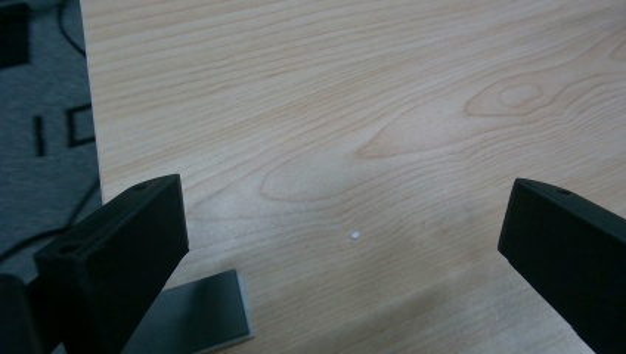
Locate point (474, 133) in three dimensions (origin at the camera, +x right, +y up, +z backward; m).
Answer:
(0.071, 0.019, -0.141)

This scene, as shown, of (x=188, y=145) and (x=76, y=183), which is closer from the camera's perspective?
(x=188, y=145)

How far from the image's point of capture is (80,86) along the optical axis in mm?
930

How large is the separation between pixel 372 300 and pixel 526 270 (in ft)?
0.149

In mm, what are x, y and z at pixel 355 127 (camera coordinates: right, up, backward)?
(18, 22, -140)

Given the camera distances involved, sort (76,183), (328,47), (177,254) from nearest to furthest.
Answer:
(177,254)
(328,47)
(76,183)

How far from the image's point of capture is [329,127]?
0.459 feet

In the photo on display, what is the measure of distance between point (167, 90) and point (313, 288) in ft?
0.360

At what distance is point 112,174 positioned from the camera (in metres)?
0.125

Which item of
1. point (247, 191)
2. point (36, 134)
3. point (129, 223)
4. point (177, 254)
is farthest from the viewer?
point (36, 134)

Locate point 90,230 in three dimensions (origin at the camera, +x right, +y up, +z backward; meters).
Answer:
(-0.043, -0.010, -0.061)

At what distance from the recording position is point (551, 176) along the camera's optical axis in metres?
0.132

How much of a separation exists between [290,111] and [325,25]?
0.063 meters

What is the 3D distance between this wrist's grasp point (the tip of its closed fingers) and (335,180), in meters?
0.015

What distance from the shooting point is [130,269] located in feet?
0.217

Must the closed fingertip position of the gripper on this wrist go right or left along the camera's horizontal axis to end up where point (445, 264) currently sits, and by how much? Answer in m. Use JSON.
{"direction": "right", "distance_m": 0.037}

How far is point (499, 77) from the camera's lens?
159mm

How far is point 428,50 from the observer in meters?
0.167

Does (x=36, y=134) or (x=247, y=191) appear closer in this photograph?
(x=247, y=191)

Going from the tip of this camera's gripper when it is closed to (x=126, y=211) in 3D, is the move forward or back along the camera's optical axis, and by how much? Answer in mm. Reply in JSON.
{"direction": "back", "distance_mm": 46}

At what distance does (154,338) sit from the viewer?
0.094 m

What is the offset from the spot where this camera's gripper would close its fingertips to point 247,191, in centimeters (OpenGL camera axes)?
(-3.5, 0.2, -1.0)

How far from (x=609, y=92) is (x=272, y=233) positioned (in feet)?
0.579

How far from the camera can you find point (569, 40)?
0.572 feet

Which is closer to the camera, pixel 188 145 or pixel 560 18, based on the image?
pixel 188 145

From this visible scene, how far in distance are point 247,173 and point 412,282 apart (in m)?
0.073

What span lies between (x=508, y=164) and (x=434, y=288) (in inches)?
2.55
